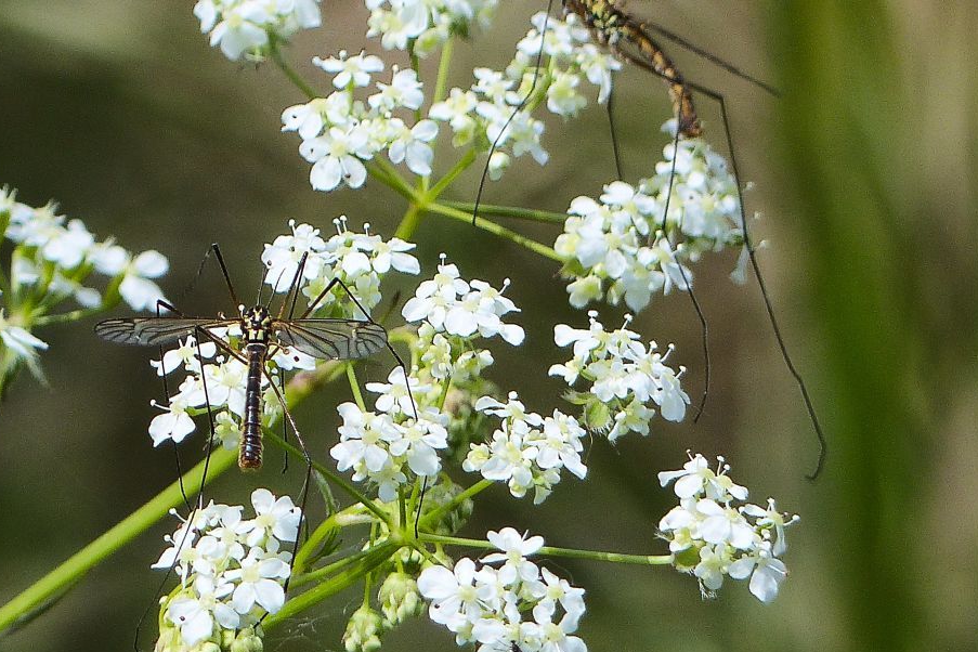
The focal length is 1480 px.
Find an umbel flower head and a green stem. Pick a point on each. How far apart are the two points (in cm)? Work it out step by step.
Umbel flower head: pixel (222, 587), depth ≈ 12.9 cm
Green stem: pixel (558, 551), depth ≈ 13.5 cm
Difference in the image plane ≈ 3.0 cm
Depth difference = 13.5 - 12.9 = 0.6 cm
Total distance = √(difference in the image plane² + depth difference²) = √(3.0² + 0.6²) = 3.1 cm
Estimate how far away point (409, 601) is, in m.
0.131
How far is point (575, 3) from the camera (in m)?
0.171
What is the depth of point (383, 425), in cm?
13.4
